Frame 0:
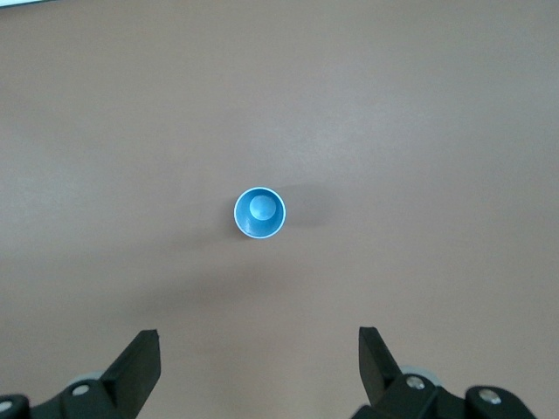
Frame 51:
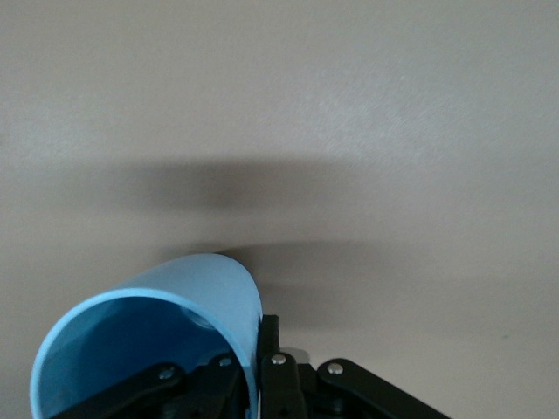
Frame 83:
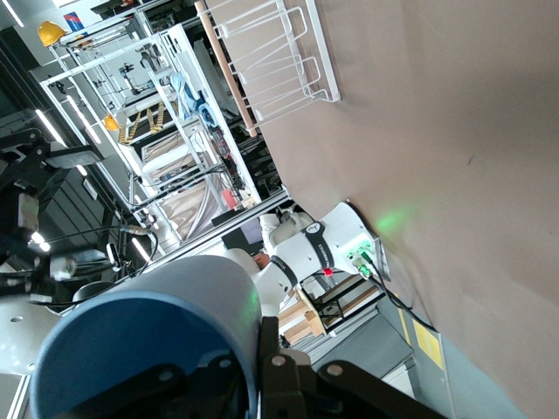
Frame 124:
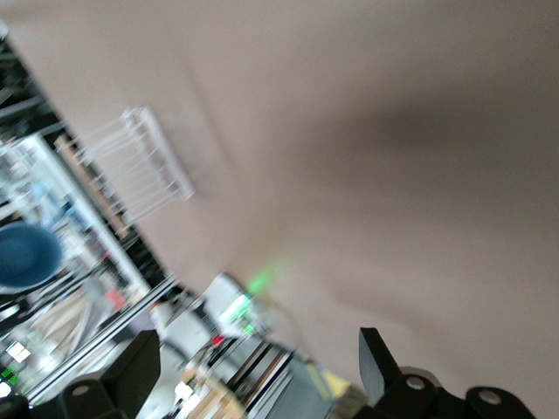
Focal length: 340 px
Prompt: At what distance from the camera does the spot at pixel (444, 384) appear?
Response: Approx. 22.7 inches

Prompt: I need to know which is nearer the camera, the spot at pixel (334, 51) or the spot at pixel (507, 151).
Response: The spot at pixel (507, 151)

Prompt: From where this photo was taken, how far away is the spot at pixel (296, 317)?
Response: Approx. 34.0 inches

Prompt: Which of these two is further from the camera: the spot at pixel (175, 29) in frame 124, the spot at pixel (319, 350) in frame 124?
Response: The spot at pixel (319, 350) in frame 124

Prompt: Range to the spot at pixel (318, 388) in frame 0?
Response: Approx. 25.7 inches

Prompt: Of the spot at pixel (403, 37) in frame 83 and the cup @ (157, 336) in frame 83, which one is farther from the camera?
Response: The spot at pixel (403, 37) in frame 83

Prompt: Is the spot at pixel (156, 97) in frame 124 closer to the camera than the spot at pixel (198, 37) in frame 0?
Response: No

